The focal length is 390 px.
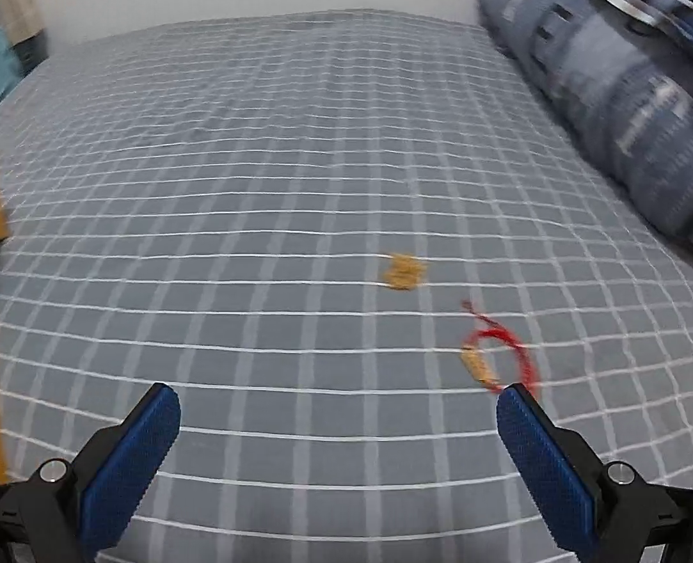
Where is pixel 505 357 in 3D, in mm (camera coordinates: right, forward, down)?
(132, 305, 64)

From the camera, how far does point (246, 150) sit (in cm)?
53.4

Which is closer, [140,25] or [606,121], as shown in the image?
[606,121]

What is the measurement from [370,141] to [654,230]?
1.476 feet

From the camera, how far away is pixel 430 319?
33.3cm

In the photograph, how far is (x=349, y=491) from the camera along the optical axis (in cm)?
23.9

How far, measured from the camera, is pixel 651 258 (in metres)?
0.387

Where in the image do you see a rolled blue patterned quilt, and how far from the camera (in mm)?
(652, 99), 364 mm

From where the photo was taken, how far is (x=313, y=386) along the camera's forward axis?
0.952ft

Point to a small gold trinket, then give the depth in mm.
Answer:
[404,270], 370 mm

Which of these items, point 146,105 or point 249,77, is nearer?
point 146,105

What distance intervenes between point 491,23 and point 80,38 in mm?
1275

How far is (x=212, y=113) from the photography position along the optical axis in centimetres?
62.0

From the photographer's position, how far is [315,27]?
0.851 metres

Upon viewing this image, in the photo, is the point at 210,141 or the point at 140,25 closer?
the point at 210,141

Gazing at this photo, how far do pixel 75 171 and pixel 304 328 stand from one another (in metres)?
0.498

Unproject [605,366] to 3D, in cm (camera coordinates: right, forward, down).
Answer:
(23.1, 29.1, 7.6)

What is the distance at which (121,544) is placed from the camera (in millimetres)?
195

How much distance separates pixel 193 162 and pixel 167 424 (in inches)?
19.47
